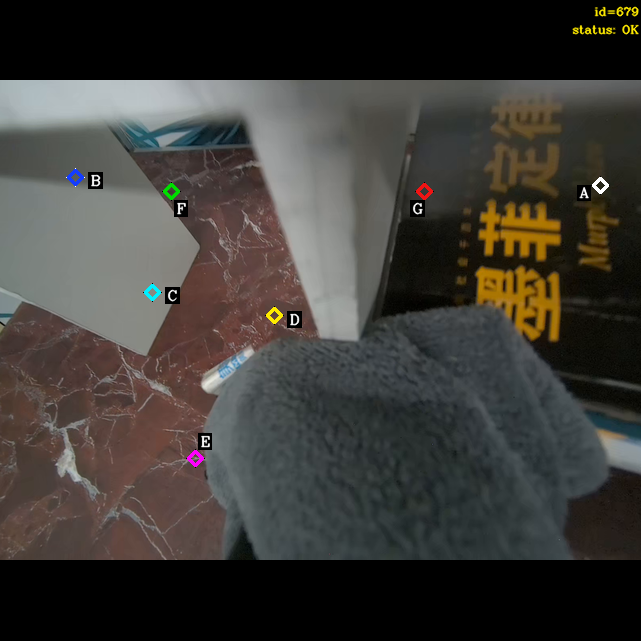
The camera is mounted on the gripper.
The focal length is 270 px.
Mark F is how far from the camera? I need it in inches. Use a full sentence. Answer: Looking through the camera, mark F is about 16.2 inches away.
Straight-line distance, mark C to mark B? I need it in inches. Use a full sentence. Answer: The segment joining mark C and mark B has a length of 4.7 inches.
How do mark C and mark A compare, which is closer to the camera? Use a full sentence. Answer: Of mark C and mark A, the one in front from the camera's view is mark A.
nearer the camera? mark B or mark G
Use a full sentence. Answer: Comparing mark B and mark G, the smaller distance from the camera belongs to mark G.
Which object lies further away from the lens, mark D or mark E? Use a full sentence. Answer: Of the two, mark D and mark E, the farther is mark D.
